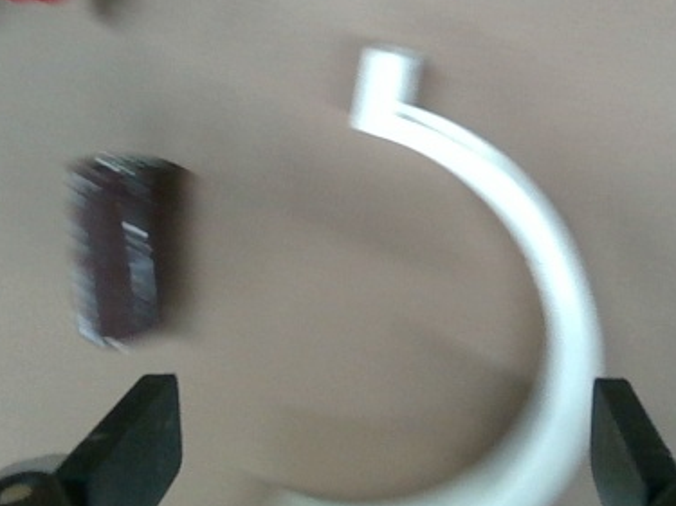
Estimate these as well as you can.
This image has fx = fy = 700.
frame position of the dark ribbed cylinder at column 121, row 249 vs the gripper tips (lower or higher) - Higher
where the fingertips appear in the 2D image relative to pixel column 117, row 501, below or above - Above
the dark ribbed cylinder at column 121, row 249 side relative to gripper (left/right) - Left
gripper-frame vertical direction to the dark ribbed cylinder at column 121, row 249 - Up
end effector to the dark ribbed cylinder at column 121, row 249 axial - 80 mm
